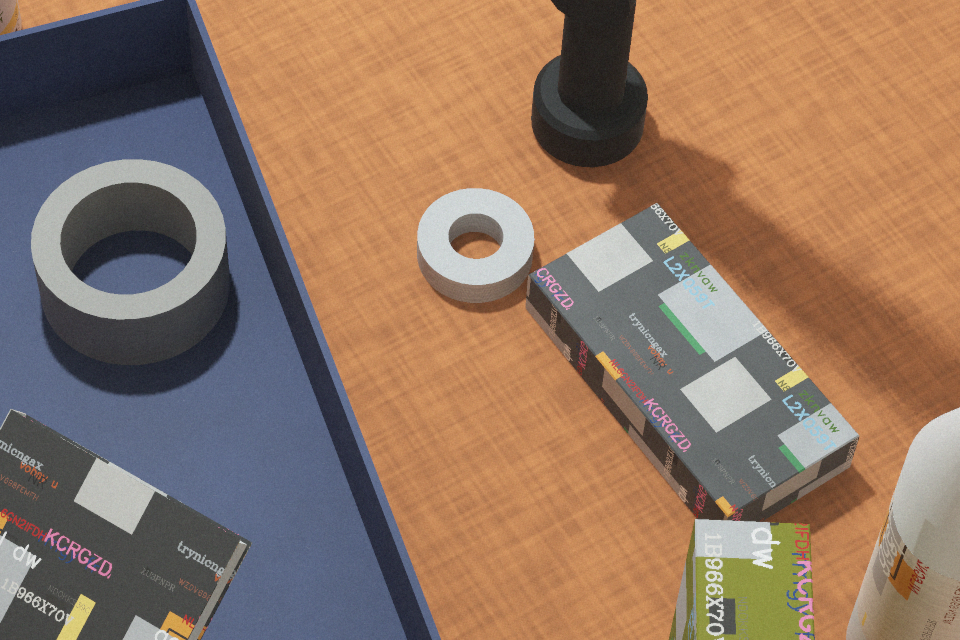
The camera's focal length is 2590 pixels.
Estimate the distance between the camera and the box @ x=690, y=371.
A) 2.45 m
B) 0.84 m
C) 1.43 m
C) 1.43 m
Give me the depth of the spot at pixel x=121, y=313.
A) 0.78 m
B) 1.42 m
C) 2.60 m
B) 1.42 m
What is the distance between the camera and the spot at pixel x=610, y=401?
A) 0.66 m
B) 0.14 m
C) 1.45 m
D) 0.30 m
C) 1.45 m
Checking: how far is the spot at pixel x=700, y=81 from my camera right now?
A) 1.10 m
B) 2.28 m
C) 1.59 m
C) 1.59 m
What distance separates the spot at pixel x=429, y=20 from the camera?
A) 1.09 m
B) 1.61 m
B) 1.61 m
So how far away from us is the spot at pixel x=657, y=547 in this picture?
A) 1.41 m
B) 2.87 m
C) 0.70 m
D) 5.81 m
A) 1.41 m
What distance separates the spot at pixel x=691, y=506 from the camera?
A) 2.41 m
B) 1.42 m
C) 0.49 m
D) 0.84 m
B) 1.42 m
